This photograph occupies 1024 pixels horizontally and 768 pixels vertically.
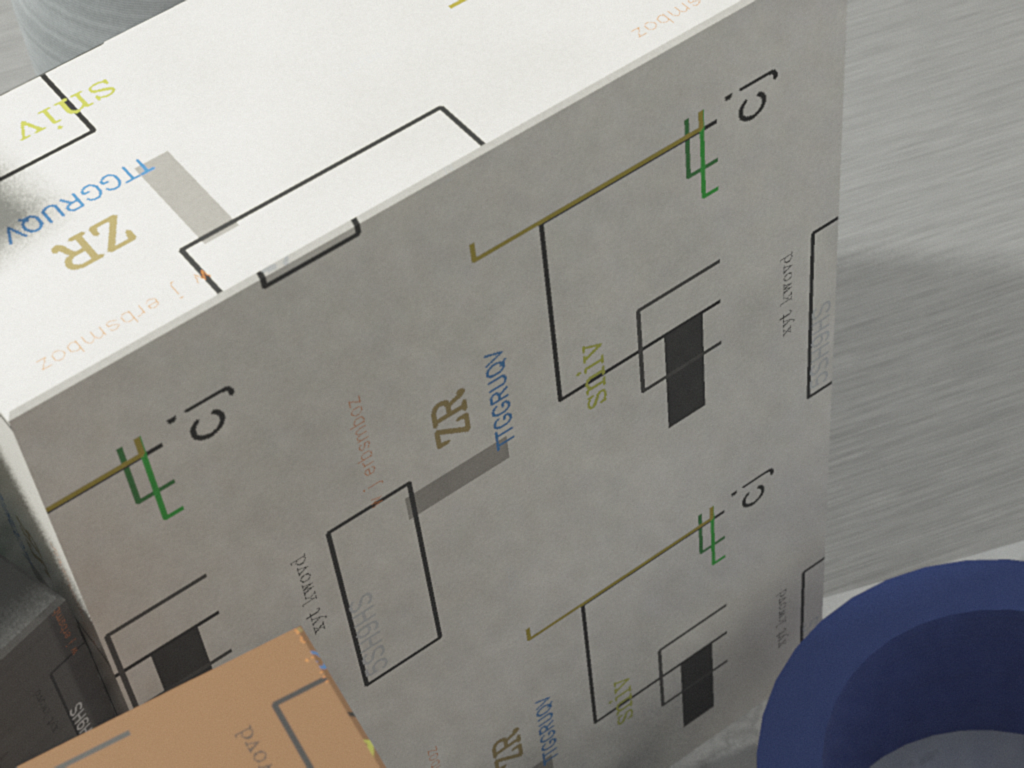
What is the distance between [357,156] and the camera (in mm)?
316

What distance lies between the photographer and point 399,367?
333 mm

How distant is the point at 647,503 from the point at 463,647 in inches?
1.76

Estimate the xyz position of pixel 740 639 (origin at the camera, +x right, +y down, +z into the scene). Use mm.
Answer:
(50, 56, 463)

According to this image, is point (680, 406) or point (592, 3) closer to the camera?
point (592, 3)

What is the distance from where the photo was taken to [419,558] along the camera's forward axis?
369 mm

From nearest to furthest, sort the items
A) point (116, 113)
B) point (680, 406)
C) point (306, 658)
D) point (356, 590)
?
point (306, 658) → point (116, 113) → point (356, 590) → point (680, 406)

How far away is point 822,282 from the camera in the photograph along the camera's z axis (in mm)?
395

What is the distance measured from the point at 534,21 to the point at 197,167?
0.058m

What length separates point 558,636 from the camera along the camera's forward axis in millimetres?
414

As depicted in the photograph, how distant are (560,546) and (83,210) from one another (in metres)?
0.122

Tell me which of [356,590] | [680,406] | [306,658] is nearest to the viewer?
[306,658]

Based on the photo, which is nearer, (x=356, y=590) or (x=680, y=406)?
(x=356, y=590)

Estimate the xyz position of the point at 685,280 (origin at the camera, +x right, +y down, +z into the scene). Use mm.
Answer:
(30, -18, 367)

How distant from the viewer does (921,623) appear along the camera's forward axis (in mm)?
443

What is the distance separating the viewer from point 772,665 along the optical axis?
0.481 meters

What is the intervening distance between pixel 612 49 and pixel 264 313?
69mm

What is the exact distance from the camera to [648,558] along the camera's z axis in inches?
16.42

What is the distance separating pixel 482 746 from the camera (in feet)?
1.384

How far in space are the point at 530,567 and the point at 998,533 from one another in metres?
0.169

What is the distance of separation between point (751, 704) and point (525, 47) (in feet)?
0.684

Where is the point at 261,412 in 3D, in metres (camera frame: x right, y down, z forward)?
(-0.038, 0.004, 0.319)
